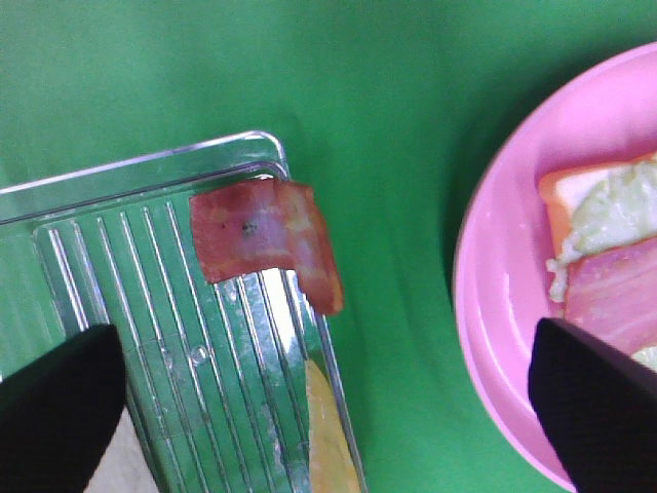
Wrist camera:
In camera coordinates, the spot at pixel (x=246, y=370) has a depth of 25.0 cm.
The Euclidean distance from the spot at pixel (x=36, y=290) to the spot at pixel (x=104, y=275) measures 3.3 cm.
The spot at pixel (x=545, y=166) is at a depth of 22.9 cm.
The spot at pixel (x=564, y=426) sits 10.7 cm from the camera.
